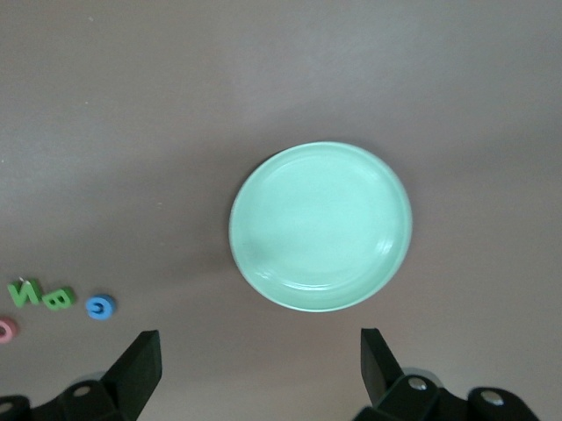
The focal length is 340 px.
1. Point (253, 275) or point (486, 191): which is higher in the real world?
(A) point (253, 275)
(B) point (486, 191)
A
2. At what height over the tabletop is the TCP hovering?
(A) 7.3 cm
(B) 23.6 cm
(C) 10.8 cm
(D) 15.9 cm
B
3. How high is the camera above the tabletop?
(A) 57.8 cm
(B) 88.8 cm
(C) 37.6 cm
C
